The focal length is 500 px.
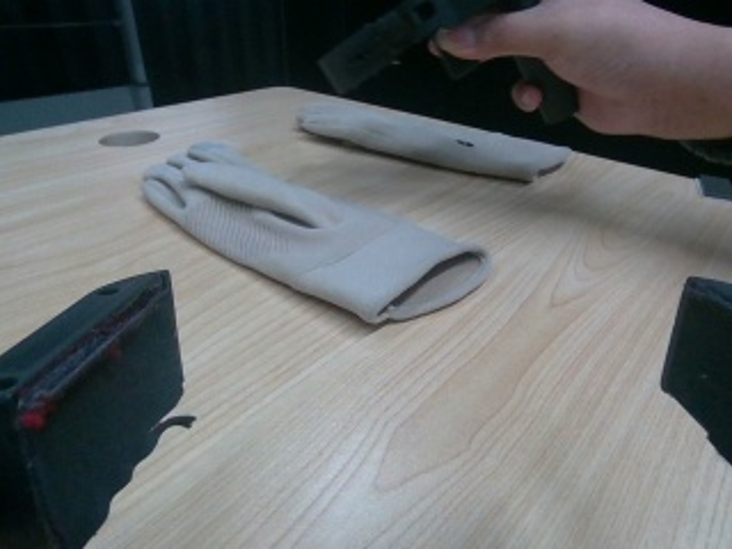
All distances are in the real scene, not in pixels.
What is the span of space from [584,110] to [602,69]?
33 mm

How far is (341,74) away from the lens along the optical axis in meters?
0.298

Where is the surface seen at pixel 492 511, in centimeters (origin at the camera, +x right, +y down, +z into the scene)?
(3.7, 6.9, 14.3)

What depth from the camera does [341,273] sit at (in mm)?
243

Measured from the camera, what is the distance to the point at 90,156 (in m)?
0.403

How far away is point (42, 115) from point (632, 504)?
4.655ft

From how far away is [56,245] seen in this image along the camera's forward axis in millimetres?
274

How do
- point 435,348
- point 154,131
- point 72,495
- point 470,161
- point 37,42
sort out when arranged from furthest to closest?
1. point 37,42
2. point 154,131
3. point 470,161
4. point 435,348
5. point 72,495

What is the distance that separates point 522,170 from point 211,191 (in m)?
0.222

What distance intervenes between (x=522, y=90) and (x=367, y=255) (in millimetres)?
140

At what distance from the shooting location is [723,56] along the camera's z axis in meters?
0.235

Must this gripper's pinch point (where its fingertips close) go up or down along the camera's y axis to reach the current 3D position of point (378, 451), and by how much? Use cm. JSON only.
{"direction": "down", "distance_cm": 5.0}

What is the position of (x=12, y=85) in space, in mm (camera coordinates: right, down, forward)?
(-816, -436, 1153)

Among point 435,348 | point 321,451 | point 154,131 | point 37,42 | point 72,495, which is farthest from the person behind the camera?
point 37,42

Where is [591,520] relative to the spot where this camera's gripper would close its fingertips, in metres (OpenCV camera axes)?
(0.053, 0.064, 0.028)

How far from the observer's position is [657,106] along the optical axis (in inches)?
10.12

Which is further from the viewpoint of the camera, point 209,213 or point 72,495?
point 209,213

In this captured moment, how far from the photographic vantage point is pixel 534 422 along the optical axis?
173 millimetres

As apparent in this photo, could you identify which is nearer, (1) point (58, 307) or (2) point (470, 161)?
(1) point (58, 307)

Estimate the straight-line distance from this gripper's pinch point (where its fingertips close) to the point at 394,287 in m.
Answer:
0.114

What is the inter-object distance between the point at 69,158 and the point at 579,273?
1.268 ft

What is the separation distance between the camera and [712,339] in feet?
0.260

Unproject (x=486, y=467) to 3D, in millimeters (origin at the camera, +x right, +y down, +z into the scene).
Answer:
(38, 61, 156)

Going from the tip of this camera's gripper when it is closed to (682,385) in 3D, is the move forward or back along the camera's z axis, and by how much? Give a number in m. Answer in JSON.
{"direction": "back", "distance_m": 0.027}

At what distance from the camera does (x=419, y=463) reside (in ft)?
0.517

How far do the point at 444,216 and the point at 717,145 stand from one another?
0.153 metres

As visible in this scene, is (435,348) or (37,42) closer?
(435,348)
